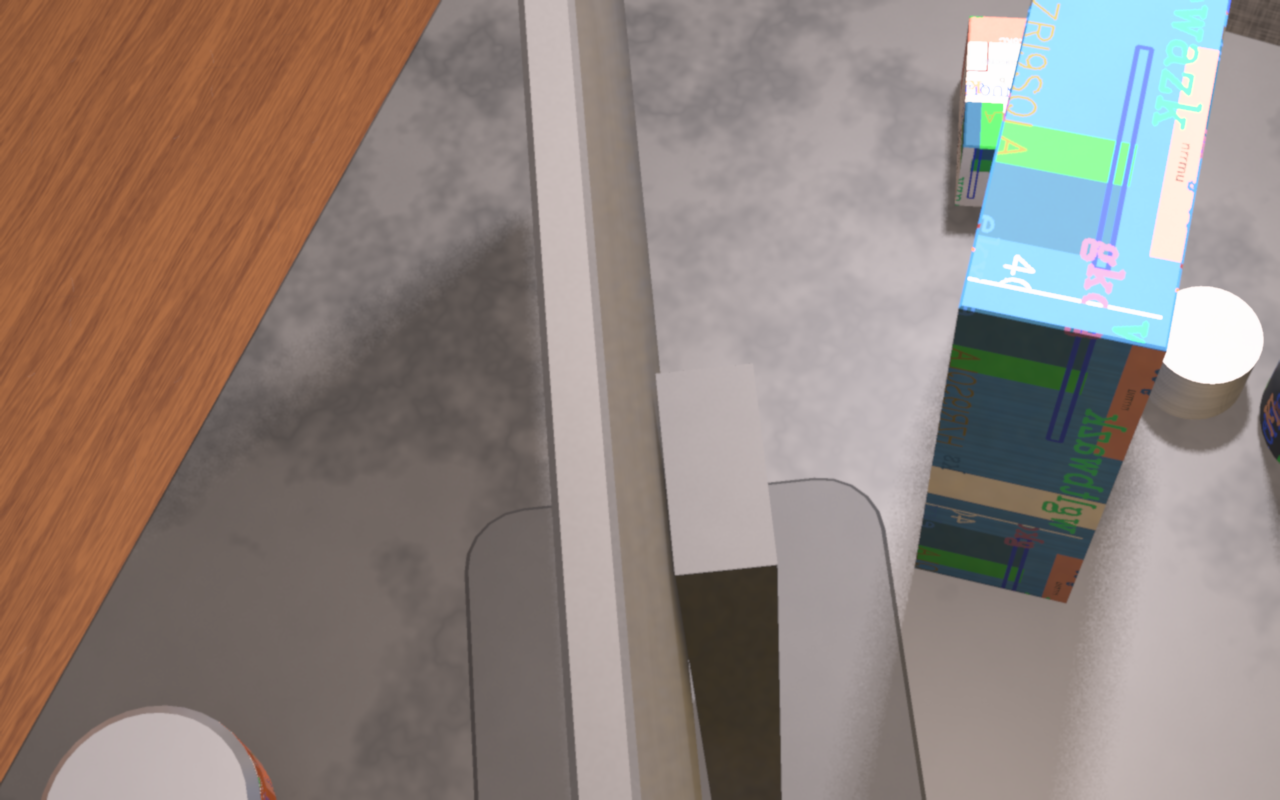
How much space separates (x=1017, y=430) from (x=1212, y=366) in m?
0.165

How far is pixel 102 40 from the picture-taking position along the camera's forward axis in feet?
5.923

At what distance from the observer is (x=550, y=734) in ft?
2.335

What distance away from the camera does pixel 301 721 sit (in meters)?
0.732

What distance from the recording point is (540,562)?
0.743 metres

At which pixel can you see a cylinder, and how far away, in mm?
[1207,354], 735 mm

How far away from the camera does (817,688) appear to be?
0.712 m

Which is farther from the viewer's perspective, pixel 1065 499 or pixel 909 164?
pixel 909 164

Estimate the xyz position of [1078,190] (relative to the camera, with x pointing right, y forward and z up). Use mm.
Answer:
(132, 558, 63)

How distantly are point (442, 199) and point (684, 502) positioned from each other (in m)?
0.405

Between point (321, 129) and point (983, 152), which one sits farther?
point (321, 129)

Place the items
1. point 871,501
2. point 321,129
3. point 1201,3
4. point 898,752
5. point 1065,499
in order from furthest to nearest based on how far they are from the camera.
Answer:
point 321,129 > point 871,501 > point 898,752 > point 1065,499 > point 1201,3

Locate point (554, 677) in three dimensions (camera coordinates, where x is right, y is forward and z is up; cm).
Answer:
(-3.3, 72.2, -10.8)

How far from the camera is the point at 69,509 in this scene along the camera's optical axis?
1.588m

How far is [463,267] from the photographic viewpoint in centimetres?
81.7

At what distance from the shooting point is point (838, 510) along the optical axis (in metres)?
0.743

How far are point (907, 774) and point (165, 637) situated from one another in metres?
0.302

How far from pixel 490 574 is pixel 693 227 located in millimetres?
184
